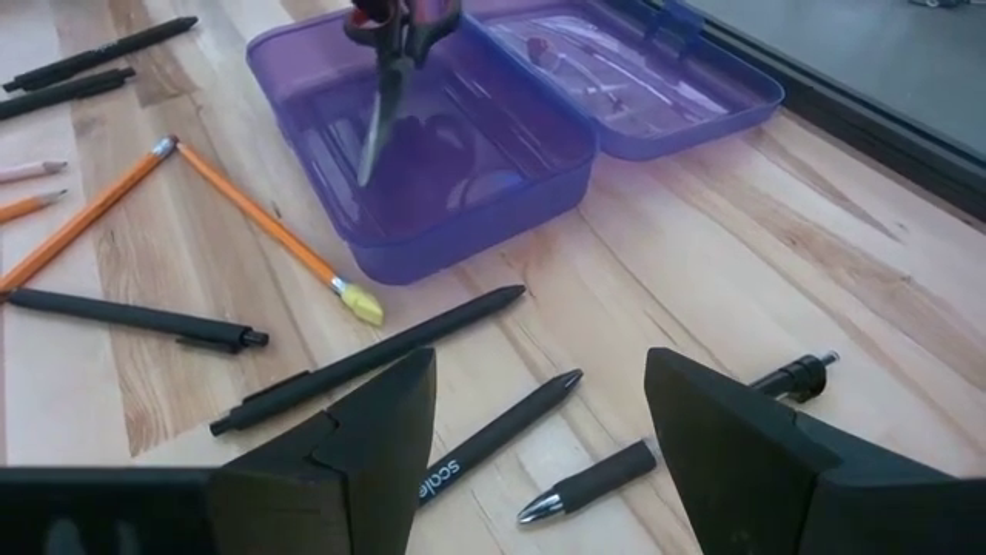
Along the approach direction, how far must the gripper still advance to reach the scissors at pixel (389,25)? 24.3 centimetres
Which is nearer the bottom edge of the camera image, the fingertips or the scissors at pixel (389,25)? the fingertips
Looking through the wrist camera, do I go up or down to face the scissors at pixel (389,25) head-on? up
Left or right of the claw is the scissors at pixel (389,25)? left
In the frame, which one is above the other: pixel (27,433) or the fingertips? the fingertips
